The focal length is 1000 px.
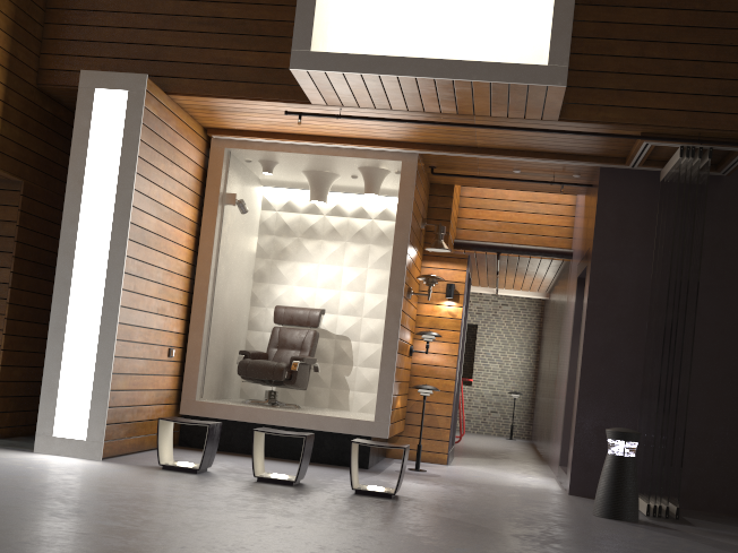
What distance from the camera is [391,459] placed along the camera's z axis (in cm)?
1078

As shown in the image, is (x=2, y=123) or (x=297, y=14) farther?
(x=2, y=123)

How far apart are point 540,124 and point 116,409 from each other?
163 inches

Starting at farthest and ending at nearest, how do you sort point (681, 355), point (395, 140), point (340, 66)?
1. point (395, 140)
2. point (681, 355)
3. point (340, 66)

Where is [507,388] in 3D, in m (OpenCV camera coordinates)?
(2.56, 2.08, 18.55)

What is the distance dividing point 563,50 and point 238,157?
400 centimetres

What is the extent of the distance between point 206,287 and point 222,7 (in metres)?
2.62

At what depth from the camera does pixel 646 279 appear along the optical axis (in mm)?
9228

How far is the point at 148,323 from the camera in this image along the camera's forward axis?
8542 millimetres

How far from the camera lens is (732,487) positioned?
352 inches

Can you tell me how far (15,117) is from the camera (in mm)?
8349

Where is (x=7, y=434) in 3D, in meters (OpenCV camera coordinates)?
(-3.16, 1.39, 8.64)

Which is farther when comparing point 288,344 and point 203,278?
point 288,344

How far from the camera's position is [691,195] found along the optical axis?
27.3 ft

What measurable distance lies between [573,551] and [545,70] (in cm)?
334

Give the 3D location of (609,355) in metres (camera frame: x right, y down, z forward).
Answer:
(2.20, 0.73, 9.20)

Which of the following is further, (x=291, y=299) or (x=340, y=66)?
(x=291, y=299)

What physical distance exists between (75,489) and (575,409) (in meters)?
4.91

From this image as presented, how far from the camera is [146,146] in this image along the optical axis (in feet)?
26.7

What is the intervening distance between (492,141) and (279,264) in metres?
3.27

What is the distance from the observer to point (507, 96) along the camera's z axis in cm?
755

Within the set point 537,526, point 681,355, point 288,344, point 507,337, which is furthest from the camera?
point 507,337

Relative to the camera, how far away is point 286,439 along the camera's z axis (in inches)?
375
